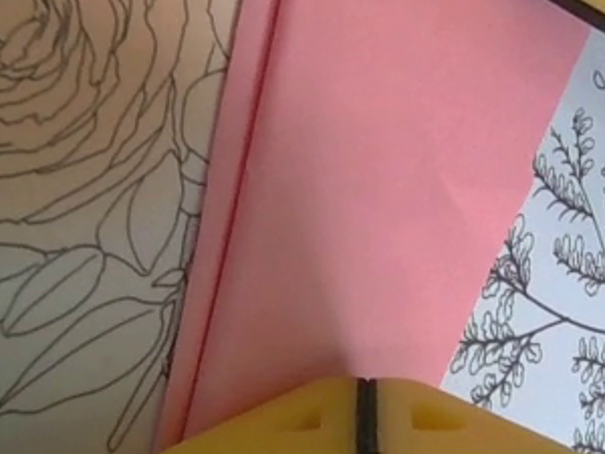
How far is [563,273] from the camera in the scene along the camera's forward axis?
0.415 ft

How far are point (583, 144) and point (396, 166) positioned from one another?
4.3 centimetres

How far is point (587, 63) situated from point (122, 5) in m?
0.08

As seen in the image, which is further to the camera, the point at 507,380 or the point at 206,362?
the point at 507,380

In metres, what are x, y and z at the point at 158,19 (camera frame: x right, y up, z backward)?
(-0.015, 0.021, -0.079)

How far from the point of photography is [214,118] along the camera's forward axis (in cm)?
8.5

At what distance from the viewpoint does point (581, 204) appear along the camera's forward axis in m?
0.13

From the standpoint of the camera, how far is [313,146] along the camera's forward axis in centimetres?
9.3

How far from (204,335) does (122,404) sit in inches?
0.42

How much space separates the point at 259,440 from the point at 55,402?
0.065ft

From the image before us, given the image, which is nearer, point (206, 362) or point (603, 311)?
point (206, 362)

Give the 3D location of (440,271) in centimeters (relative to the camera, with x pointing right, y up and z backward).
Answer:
(1.9, -0.6, -10.9)

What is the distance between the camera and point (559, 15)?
11.8cm

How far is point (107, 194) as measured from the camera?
7.9 centimetres

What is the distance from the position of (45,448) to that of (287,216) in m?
0.03

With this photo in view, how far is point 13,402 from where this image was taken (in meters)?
0.08

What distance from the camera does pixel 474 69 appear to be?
108mm

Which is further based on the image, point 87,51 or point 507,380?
point 507,380

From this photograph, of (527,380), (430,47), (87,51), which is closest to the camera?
(87,51)

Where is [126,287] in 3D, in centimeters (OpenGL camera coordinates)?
(-1.8, -0.6, -8.1)

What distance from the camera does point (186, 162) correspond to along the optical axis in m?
0.08

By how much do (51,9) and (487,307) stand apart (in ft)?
0.24

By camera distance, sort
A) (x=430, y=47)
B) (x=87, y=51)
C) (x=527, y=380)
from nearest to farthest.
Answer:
1. (x=87, y=51)
2. (x=430, y=47)
3. (x=527, y=380)
